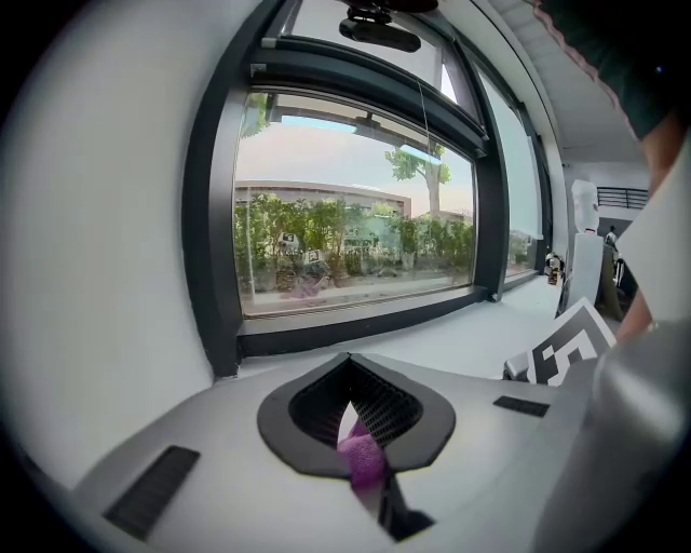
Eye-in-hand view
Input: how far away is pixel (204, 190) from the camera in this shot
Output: 6.5 in
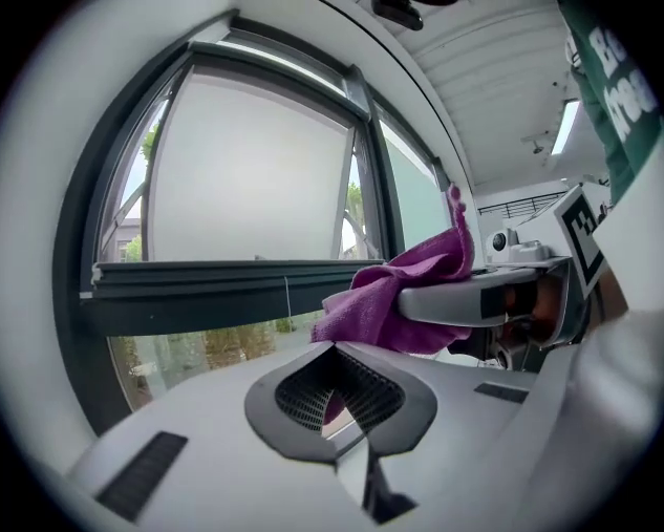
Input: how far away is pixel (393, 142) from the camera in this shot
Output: 40.5 in
